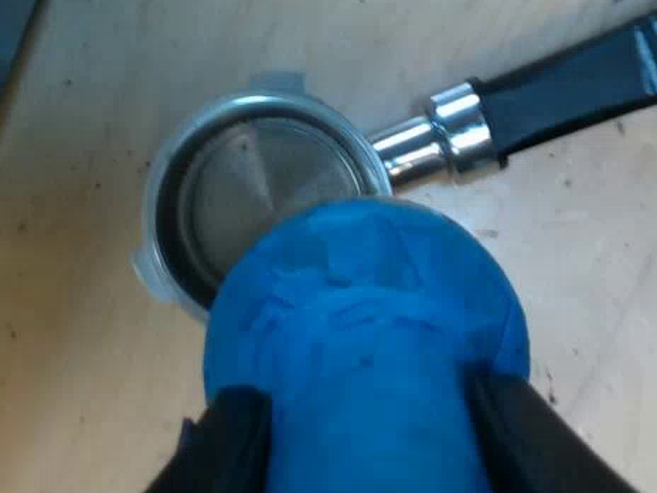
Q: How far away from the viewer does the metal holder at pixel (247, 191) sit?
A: 22 cm.
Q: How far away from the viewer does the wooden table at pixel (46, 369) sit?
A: 24 cm.
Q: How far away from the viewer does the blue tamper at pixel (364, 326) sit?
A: 11 cm.
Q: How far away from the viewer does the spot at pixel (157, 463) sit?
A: 24 cm.
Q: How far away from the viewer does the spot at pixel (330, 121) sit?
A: 20 cm.
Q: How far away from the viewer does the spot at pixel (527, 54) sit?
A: 24 cm.
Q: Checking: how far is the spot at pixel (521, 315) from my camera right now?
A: 13 cm.
